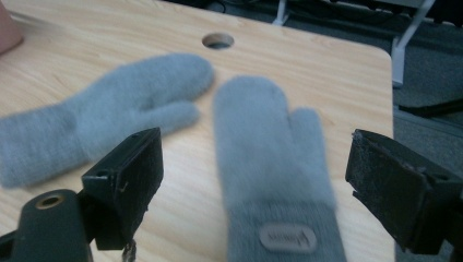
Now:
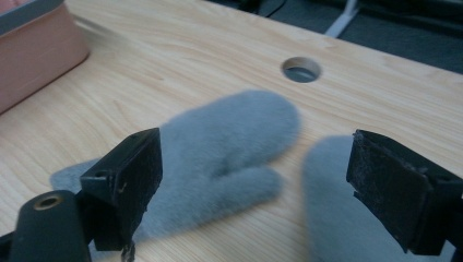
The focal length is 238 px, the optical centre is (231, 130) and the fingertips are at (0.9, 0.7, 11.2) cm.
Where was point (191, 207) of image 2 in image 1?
[123, 131]
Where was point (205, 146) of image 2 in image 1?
[133, 89]
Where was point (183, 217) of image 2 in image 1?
[117, 138]
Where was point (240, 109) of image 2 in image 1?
[163, 64]
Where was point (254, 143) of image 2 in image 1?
[175, 86]
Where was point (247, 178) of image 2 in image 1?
[169, 110]
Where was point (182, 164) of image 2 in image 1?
[115, 101]
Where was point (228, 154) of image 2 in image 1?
[153, 94]
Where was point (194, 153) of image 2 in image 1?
[124, 93]
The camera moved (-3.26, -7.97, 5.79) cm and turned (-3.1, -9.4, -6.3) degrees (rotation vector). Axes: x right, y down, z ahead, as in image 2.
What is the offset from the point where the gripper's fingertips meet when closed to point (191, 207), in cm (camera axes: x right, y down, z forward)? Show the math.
In image 1: (123, 131)
Lens distortion: small
Without the rotation = (123, 131) rotated by (3.1, 9.4, 6.3) degrees = (168, 109)
Shift in y = 109 − 207 = -98 px
Pixels from centre = 109 − 130 = -21 px
Depth = (focal length × move down − pixels from centre × move ahead) ÷ shift = (238 × (-7.97) − (-21) × 5.79) ÷ (-98) = (-1896.86 − (-121.59)) ÷ (-98) = -1775.27 ÷ (-98) = 18.1 cm
Right of the camera = (x − centre x) × depth ÷ focal length = (191 − 231) × 18.1 ÷ 238 = -3.0 cm
Down from the camera = (y − centre y) × depth ÷ focal length = (207 − 130) × 18.1 ÷ 238 = 5.9 cm
Offset = (right, down, depth) − fingertips = (-3.0, 5.9, 18.1) − (0.9, 0.7, 11.2) = (-3.9, 5.2, 6.9) cm
Between the fingers? no
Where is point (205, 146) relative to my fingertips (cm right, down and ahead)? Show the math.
In image 1: (133, 89)
Lens distortion: small
Without the rotation = (133, 89) rotated by (3.1, 9.4, 6.3) degrees = (181, 70)
Shift in y = 70 − 146 = -76 px
Pixels from centre = 70 − 130 = -60 px
Depth = (focal length × move down − pixels from centre × move ahead) ÷ shift = (238 × (-7.97) − (-60) × 5.79) ÷ (-76) = (-1896.86 − (-347.4)) ÷ (-76) = -1549.46 ÷ (-76) = 20.4 cm
Right of the camera = (x − centre x) × depth ÷ focal length = (205 − 231) × 20.4 ÷ 238 = -2.2 cm
Down from the camera = (y − centre y) × depth ÷ focal length = (146 − 130) × 20.4 ÷ 238 = 1.4 cm
Offset = (right, down, depth) − fingertips = (-2.2, 1.4, 20.4) − (0.9, 0.7, 11.2) = (-3.1, 0.7, 9.2) cm
Between the fingers? no
